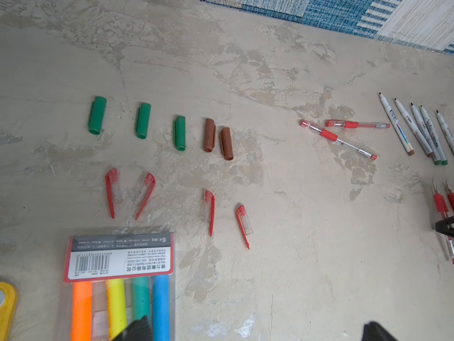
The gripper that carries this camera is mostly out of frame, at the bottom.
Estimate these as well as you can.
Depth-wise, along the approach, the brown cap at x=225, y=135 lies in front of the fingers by 253 mm.
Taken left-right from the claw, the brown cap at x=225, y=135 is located 42 mm left.
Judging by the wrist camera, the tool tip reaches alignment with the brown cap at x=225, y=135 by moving up.
